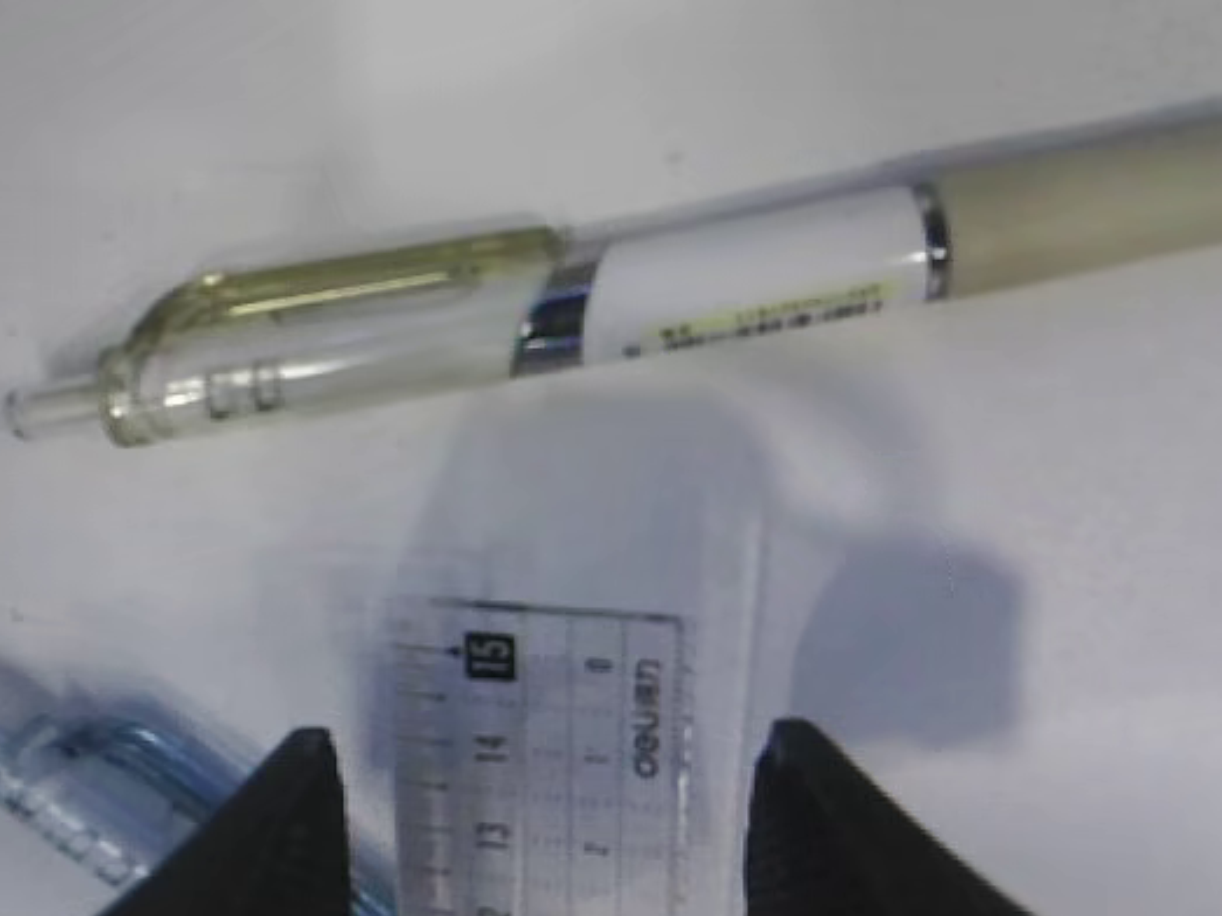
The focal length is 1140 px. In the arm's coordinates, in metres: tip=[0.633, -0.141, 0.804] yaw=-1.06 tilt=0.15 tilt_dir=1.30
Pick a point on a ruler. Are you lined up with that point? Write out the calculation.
Ruler: pixel (559, 865)
Spot straight below the gripper: (538, 756)
Gap right in the image ≈ 0.002 m
Gap up in the image ≈ -0.010 m
Image right, in the arm's axes = (cos(yaw), sin(yaw)) = (cos(-1.06), sin(-1.06)) = (0.489, -0.872)
Image up, in the arm's axes = (-sin(yaw), cos(yaw)) = (0.872, 0.489)
Move = gap right * image right + gap up * image up = 0.002 * (0.489, -0.872) + (-0.010) * (0.872, 0.489) = (-0.008, -0.007) m
New position = tip + move = (0.633, -0.141) + (-0.008, -0.007) = (0.625, -0.148) m
Distance to move = sqrt((-0.008)^2 + (-0.007)^2) = 0.011 m
Lined up (within 0.02 m)? 0.011 < 0.02, so yes
